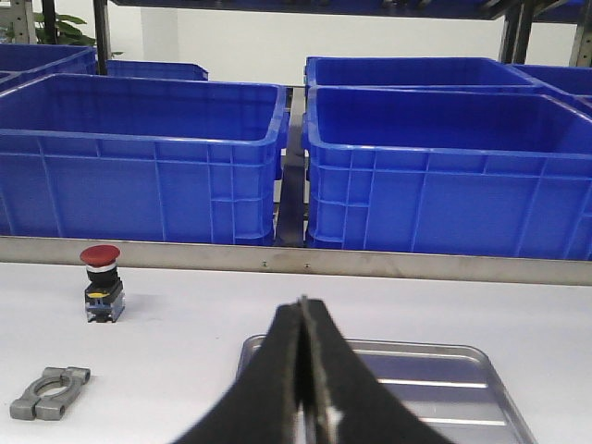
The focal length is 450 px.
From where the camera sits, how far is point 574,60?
1.511 meters

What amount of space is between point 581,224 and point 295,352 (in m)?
0.604

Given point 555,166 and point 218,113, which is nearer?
point 555,166

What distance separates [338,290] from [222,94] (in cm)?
43.3

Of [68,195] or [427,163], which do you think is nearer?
[427,163]

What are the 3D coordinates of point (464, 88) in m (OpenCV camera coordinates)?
(0.303, -0.217, 0.810)

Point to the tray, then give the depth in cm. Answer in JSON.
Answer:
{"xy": [444, 365], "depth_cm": 43.2}

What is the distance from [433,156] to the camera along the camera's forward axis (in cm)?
53.7

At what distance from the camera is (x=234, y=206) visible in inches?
22.86

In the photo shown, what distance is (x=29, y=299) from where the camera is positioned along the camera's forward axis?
0.525 meters

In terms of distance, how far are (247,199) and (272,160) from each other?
0.058 metres

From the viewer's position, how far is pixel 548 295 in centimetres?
57.4

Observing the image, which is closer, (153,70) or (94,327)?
(94,327)

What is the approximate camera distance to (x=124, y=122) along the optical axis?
84.1cm

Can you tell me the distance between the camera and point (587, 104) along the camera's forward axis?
0.738 m

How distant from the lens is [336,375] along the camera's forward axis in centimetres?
7.9

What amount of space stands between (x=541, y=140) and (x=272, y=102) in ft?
1.535

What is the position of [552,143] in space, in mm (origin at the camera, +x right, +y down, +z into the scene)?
(424, -110, 751)
